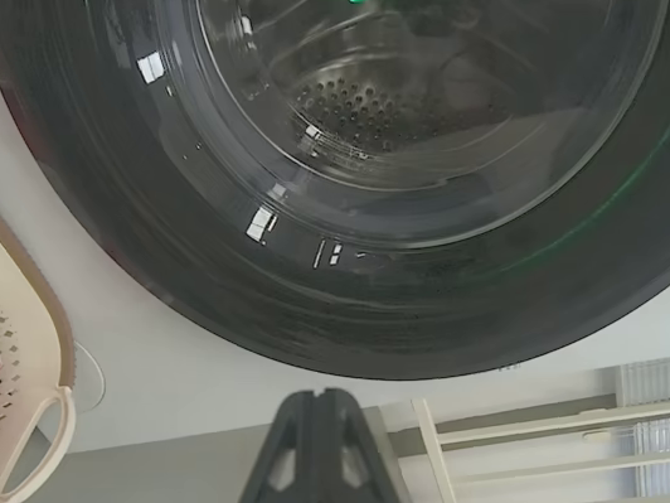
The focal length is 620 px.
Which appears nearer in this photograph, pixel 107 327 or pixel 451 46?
pixel 451 46

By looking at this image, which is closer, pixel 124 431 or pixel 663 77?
pixel 663 77

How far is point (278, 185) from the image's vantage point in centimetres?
47.2

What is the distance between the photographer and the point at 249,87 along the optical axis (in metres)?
0.463

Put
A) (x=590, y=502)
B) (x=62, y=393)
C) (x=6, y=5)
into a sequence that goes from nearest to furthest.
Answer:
(x=6, y=5) → (x=62, y=393) → (x=590, y=502)

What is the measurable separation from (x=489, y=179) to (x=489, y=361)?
0.434 ft

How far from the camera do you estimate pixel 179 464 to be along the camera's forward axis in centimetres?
91.8

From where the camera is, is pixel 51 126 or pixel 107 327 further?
pixel 107 327

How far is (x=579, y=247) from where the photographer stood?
1.400 feet

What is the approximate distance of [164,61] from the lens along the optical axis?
0.432 metres

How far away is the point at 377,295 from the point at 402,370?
0.063 m

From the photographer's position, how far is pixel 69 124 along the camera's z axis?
41.2cm

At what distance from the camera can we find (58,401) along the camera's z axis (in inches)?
19.79

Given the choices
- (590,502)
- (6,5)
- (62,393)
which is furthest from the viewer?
(590,502)

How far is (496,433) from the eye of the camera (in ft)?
5.865

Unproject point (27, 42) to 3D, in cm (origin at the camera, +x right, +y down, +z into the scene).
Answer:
(-18.9, -12.8, 39.4)

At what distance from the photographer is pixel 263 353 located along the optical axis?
475mm

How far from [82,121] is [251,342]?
193 millimetres

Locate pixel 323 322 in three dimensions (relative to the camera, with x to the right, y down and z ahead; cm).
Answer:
(-0.7, 5.5, 46.1)

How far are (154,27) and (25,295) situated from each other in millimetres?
254

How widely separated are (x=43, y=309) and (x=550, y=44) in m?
0.443

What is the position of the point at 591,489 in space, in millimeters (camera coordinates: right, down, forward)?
(800, 736, 1805)

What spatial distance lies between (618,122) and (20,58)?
381 mm
